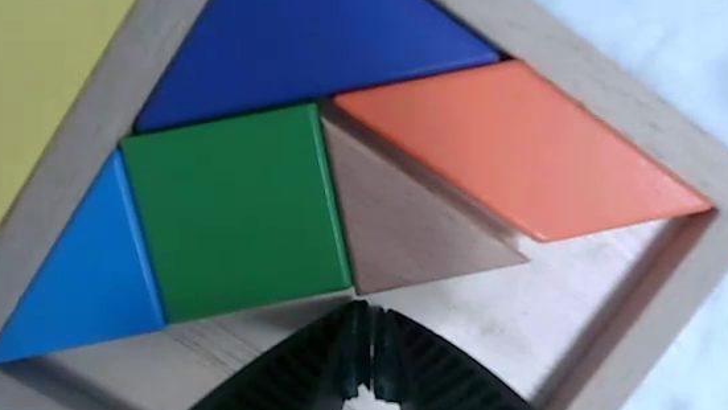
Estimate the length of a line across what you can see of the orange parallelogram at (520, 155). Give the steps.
True size ≈ 2.6 cm
Endpoints: (485, 208), (562, 94)
Apparent size = √((562 − 485)² + (208 − 94)²) = 138 px
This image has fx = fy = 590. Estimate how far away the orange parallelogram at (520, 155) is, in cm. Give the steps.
Depth = focal length × true size / apparent size = 590 × 2.6 / 138 = 11.1 cm
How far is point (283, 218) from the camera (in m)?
0.111
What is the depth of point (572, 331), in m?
0.128
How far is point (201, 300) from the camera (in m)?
0.113
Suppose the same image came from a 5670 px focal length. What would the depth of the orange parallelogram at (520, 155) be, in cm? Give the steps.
Depth = focal length × true size / apparent size = 5670 × 2.6 / 138 = 106.8 cm
